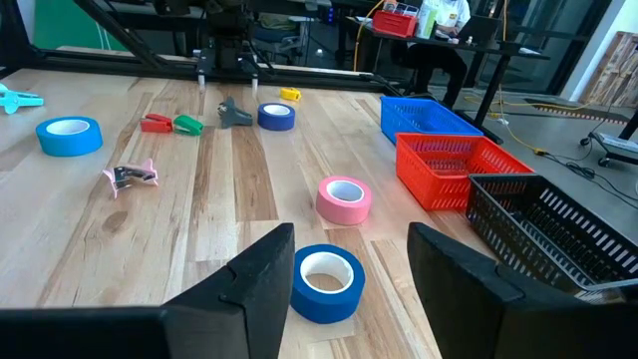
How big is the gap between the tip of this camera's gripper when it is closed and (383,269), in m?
0.21

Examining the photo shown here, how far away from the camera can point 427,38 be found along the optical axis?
8.368 ft

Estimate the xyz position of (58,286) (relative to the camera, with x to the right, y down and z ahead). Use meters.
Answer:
(-0.202, 0.081, 0.239)

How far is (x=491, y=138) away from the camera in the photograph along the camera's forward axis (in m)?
3.19

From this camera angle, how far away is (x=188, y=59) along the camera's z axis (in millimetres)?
729

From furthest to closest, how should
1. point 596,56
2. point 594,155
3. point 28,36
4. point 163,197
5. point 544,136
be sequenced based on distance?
point 596,56, point 544,136, point 594,155, point 28,36, point 163,197

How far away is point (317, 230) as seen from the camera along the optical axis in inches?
13.27

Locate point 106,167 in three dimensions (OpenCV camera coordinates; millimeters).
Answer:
(-256, -14, 371)

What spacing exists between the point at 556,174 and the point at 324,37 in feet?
8.57

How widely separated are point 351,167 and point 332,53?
3386 millimetres

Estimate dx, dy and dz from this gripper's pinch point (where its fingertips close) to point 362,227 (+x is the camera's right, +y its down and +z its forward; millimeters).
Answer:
(30, 34, 242)

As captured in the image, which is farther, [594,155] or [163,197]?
[594,155]

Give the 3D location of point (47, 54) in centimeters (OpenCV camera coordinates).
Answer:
(-53.9, -24.3, 61.5)

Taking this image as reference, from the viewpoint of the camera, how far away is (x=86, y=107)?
1.610 ft

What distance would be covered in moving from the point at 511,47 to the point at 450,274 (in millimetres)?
3303

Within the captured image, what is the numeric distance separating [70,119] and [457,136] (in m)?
0.52

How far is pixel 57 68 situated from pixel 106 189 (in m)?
0.44

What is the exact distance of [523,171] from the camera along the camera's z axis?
16.12 inches

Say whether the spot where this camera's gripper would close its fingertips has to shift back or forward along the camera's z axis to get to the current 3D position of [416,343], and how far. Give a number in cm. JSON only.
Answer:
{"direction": "forward", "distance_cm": 13.7}

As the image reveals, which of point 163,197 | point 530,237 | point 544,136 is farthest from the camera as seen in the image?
point 544,136

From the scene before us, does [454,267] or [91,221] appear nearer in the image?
[454,267]

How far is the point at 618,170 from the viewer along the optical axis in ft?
9.93

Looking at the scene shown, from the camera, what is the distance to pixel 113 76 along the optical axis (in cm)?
61.3

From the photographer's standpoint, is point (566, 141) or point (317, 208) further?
point (566, 141)

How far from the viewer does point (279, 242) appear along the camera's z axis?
0.284 feet

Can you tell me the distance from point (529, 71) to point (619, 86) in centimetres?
109.4

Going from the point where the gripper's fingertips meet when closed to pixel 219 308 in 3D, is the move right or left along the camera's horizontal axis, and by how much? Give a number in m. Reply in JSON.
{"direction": "left", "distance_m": 0.029}
